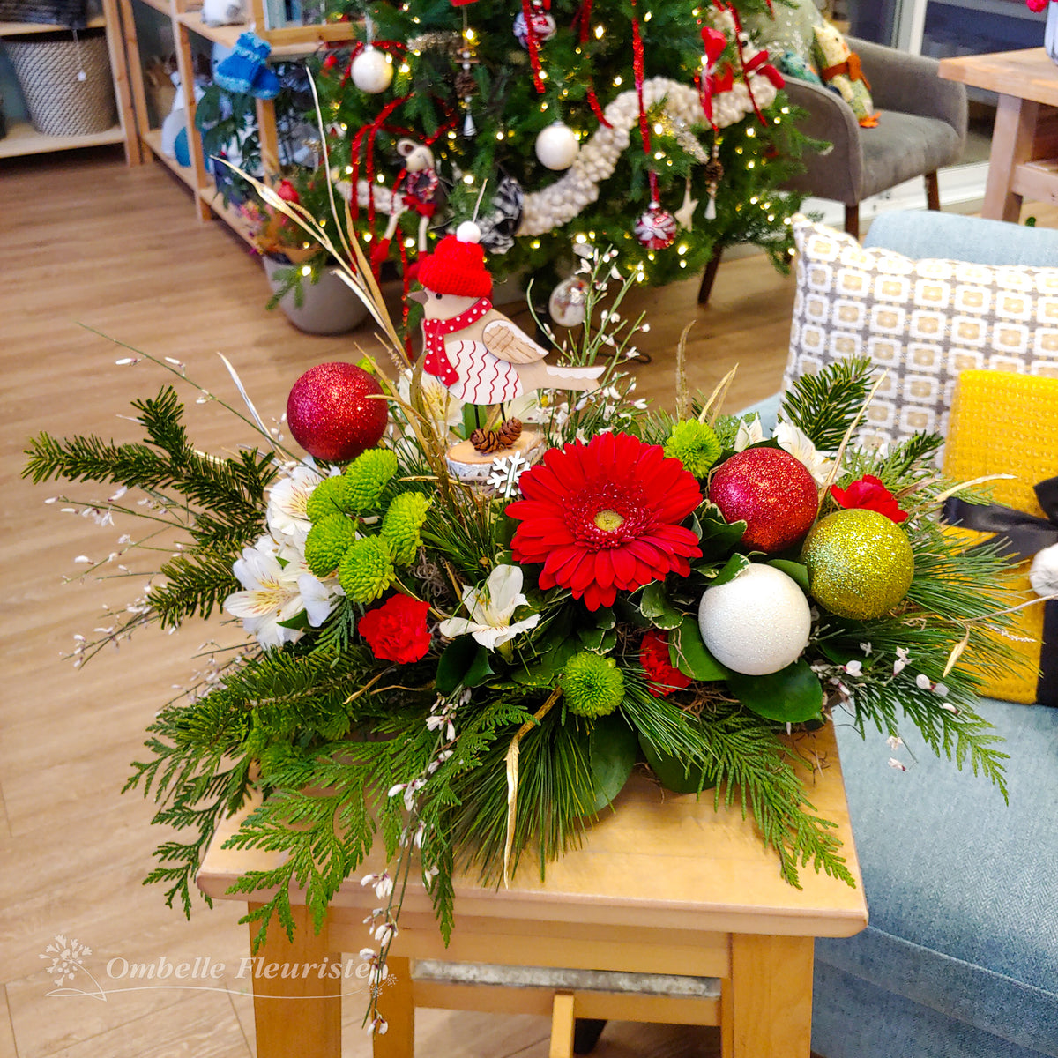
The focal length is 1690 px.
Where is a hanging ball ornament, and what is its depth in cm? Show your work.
Location: (858, 562)
Edges: (819, 523), (896, 603)
Apparent size = √((896 - 819)² + (603 - 523)²) = 111 px
Real size ≈ 6.3 cm
Depth = focal length · real size / apparent size = 1690 · 6.3 / 111 = 95.9 cm
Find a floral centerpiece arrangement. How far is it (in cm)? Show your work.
Location: (529, 604)
Edges: (85, 649), (995, 567)
Apparent size = √((995 - 85)² + (649 - 567)²) = 914 px
Real size ≈ 53.9 cm
Depth = focal length · real size / apparent size = 1690 · 53.9 / 914 = 99.7 cm
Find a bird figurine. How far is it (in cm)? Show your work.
Location: (481, 331)
Edges: (424, 257), (525, 391)
Apparent size = √((525 - 424)² + (391 - 257)²) = 168 px
Real size ≈ 10.2 cm
Depth = focal length · real size / apparent size = 1690 · 10.2 / 168 = 102.6 cm
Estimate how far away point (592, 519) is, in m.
0.961
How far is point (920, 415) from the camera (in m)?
1.498
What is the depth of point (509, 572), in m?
0.969
